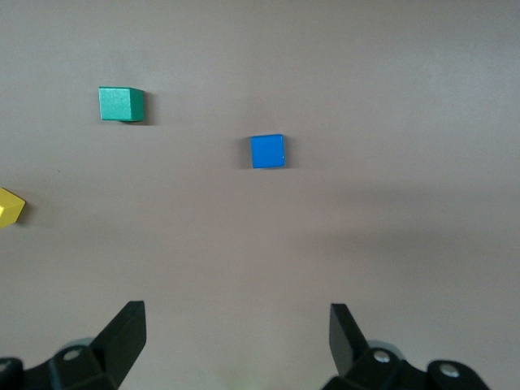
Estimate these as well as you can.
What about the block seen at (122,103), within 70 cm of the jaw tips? Yes.
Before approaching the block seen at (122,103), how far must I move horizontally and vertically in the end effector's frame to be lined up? 19.8 cm to the left and 16.3 cm up.
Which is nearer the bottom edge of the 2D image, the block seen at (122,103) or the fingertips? The fingertips.
